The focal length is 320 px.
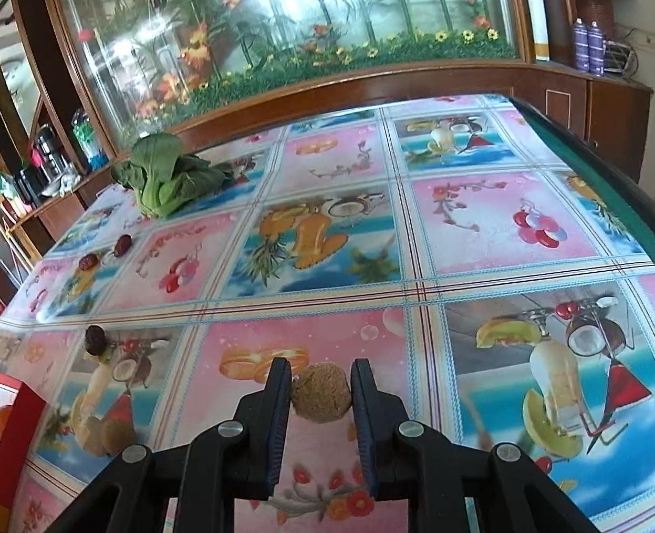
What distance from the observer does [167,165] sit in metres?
0.328

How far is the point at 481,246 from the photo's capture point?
0.198m

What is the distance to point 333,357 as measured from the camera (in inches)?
6.42

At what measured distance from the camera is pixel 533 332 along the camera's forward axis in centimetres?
14.2

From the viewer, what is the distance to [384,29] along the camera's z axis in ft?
3.088

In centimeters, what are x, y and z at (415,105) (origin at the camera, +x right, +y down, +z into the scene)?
(12.3, -22.4, 40.0)

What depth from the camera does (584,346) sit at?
12.5cm

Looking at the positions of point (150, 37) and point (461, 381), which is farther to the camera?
point (150, 37)

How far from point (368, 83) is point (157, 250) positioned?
0.969m

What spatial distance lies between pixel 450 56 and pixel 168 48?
1.075 metres

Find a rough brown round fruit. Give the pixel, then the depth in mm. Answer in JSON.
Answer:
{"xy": [323, 391], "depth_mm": 112}

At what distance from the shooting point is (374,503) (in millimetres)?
103

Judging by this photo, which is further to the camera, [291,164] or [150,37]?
[150,37]

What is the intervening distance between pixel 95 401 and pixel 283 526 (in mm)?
163

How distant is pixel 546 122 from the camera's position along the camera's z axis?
32.2cm

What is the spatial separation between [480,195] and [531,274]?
0.095 meters

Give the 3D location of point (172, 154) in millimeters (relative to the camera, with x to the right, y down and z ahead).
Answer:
(-179, -132, 329)

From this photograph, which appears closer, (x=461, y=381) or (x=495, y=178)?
(x=461, y=381)
